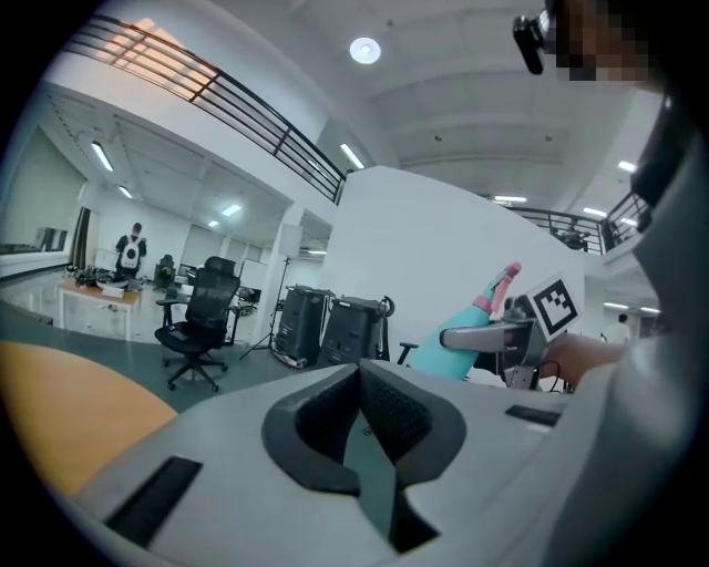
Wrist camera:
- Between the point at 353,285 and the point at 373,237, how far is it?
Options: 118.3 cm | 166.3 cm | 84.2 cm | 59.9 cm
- 84.2 cm
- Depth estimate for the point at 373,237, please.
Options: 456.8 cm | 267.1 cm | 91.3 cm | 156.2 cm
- 267.1 cm
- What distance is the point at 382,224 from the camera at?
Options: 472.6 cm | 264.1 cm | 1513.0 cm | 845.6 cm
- 264.1 cm
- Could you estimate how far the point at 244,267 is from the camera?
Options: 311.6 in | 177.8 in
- 177.8 in
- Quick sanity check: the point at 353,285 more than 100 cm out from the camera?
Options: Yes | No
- Yes
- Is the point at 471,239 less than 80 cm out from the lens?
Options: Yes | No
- No
